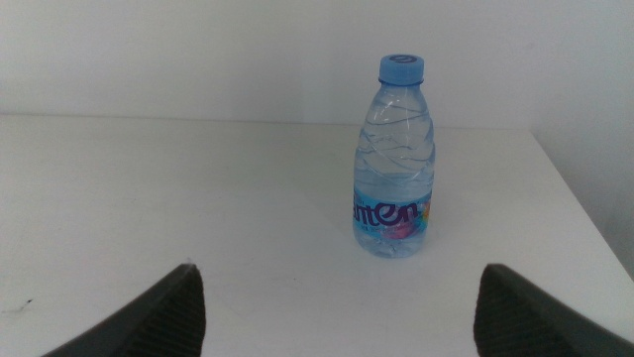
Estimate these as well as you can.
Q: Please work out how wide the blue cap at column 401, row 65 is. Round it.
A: 3 cm.
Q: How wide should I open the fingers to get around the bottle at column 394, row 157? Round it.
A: 6 cm.
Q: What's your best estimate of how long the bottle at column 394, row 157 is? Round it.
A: 16 cm.
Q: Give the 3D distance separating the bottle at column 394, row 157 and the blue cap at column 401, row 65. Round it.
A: 7 cm.
